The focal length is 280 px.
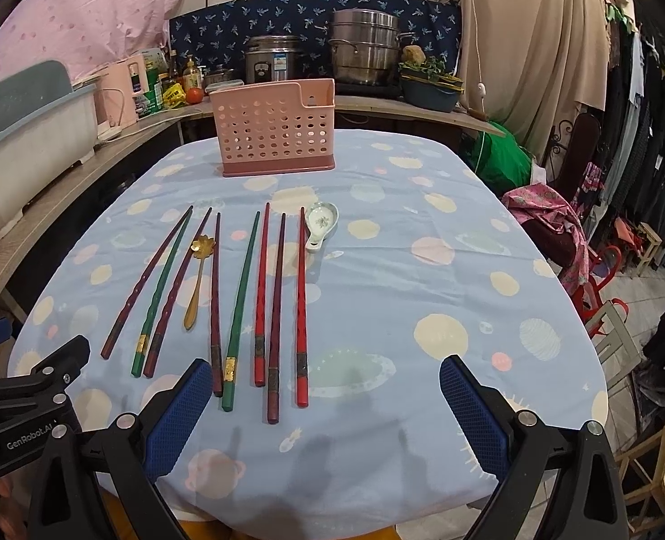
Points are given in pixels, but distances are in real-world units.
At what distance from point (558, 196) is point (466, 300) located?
1.101m

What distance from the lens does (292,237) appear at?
30.0cm

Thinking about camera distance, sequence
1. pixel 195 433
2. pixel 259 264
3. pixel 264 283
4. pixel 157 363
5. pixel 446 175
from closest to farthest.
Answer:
1. pixel 195 433
2. pixel 157 363
3. pixel 264 283
4. pixel 259 264
5. pixel 446 175

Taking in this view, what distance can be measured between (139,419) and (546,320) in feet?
1.048

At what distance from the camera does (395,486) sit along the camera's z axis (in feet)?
0.425

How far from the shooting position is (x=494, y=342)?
0.674 feet

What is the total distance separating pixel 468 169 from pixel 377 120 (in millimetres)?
516

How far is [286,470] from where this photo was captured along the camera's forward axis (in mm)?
137

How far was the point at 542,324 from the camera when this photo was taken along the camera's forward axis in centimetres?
21.6

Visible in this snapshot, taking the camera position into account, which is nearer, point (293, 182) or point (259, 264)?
point (259, 264)

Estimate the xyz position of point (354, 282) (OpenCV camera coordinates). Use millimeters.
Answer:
(20, 11, 253)

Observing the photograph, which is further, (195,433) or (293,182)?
(293,182)

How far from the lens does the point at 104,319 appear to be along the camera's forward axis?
0.210 meters

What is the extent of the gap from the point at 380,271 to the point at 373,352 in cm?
8.8

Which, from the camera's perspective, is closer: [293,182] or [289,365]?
[289,365]

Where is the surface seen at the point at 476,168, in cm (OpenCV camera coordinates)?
(59.2, -42.5, 99.5)

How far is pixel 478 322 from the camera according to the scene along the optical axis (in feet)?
0.725

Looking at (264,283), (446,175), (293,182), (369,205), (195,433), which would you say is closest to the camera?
(195,433)

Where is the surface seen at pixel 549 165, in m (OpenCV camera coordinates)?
(1.142, -0.568, 1.069)

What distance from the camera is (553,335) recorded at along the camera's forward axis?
20.6cm

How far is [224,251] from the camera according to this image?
284 millimetres

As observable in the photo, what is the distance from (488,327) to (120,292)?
367mm

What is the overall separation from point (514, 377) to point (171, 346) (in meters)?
0.283
